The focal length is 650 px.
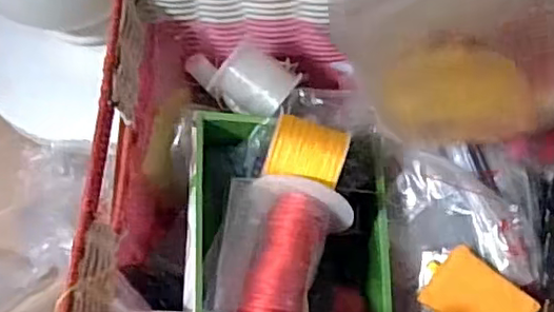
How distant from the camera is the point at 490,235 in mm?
429

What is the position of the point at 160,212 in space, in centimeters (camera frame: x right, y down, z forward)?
(-8.5, 4.3, 50.3)

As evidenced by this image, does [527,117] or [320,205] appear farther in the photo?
[320,205]

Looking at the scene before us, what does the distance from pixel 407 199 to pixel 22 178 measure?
2.223 feet

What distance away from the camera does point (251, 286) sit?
373mm

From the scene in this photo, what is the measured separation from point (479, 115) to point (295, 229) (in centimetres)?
13.7

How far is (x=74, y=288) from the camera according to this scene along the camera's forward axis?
361mm

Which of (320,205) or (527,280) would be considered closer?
(320,205)

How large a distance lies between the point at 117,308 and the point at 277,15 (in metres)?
0.226

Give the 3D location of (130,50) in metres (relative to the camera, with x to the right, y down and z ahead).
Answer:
(-0.092, -0.067, 0.441)

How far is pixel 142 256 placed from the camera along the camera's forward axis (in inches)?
18.08

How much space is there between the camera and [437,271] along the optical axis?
0.431 meters

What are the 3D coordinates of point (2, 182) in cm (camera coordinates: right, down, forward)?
(-43.5, 4.7, 111.8)

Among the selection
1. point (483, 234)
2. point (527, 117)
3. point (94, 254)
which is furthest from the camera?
point (483, 234)

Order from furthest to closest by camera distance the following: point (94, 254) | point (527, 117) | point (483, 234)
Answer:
point (483, 234), point (94, 254), point (527, 117)

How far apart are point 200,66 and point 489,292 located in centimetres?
26.6

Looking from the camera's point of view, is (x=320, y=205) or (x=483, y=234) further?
(x=483, y=234)

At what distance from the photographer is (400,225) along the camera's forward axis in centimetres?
44.8

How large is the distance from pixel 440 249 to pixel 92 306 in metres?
0.227

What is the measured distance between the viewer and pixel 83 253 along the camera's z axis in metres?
0.372

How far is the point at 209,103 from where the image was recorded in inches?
20.64

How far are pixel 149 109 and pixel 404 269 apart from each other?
20.9cm

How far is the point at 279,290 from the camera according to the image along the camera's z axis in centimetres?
36.5
